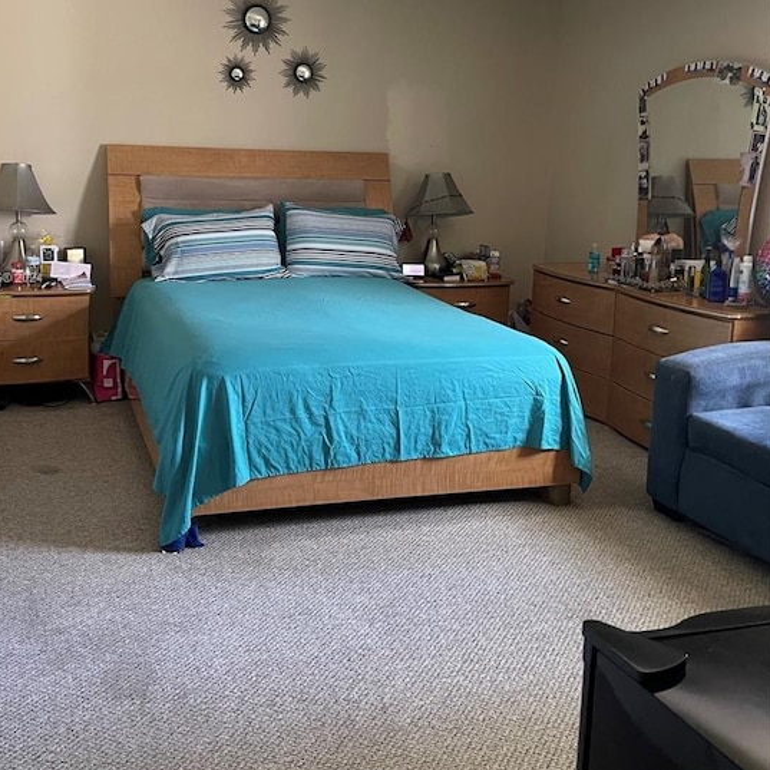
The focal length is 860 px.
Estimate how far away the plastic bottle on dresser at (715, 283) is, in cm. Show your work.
Endpoints: (719, 258), (715, 303)
Actual size ≈ 19.5 cm
Apparent size = √((719 - 715)² + (303 - 258)²) = 45 px
Depth = focal length × actual size / apparent size = 860 × 19.5 / 45 = 372.7 cm
